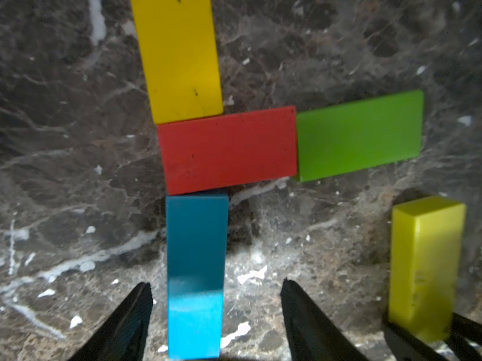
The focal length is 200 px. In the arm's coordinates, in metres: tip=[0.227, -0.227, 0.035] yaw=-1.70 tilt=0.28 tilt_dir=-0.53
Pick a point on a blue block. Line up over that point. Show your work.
Blue block: pixel (197, 213)
Spot straight below the gripper: (213, 288)
Gap right in the picture ≈ -0.008 m
Gap up in the picture ≈ 0.035 m
Picture right, in the arm's axes = (cos(yaw), sin(yaw)) = (cos(-1.70), sin(-1.70)) = (-0.129, -0.992)
Picture up, in the arm's axes = (-sin(yaw), cos(yaw)) = (0.992, -0.129)
Move = gap right × picture right + gap up × picture up = -0.008 × (-0.129, -0.992) + 0.035 × (0.992, -0.129) = (0.036, 0.003) m
Goal = tip + move = (0.227, -0.227) + (0.036, 0.003) = (0.263, -0.224) m
Length of the move = √(0.036² + 0.003²) = 0.036 m
Lined up before moving (within 0.02 m)? 0.036 ≥ 0.02, so no
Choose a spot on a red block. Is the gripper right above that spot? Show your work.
Red block: pixel (223, 151)
Spot straight below the gripper: (213, 288)
Gap right in the picture ≈ 0.004 m
Gap up in the picture ≈ 0.061 m
Picture right, in the arm's axes = (cos(yaw), sin(yaw)) = (cos(-1.70), sin(-1.70)) = (-0.129, -0.992)
Picture up, in the arm's axes = (-sin(yaw), cos(yaw)) = (0.992, -0.129)
Move = gap right × picture right + gap up × picture up = 0.004 × (-0.129, -0.992) + 0.061 × (0.992, -0.129) = (0.060, -0.012) m
Goal = tip + move = (0.227, -0.227) + (0.060, -0.012) = (0.287, -0.239) m
Length of the move = √(0.060² + (-0.012)²) = 0.061 m
Lined up (within 0.02 m)? 0.061 ≥ 0.02, so no
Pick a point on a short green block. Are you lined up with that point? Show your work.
Short green block: pixel (355, 136)
Spot straight below the gripper: (213, 288)
Gap right in the picture ≈ 0.065 m
Gap up in the picture ≈ 0.066 m
Picture right, in the arm's axes = (cos(yaw), sin(yaw)) = (cos(-1.70), sin(-1.70)) = (-0.129, -0.992)
Picture up, in the arm's axes = (-sin(yaw), cos(yaw)) = (0.992, -0.129)
Move = gap right × picture right + gap up × picture up = 0.065 × (-0.129, -0.992) + 0.066 × (0.992, -0.129) = (0.057, -0.073) m
Goal = tip + move = (0.227, -0.227) + (0.057, -0.073) = (0.284, -0.300) m
Length of the move = √(0.057² + (-0.073)²) = 0.093 m
Lined up (within 0.02 m)? 0.093 ≥ 0.02, so no
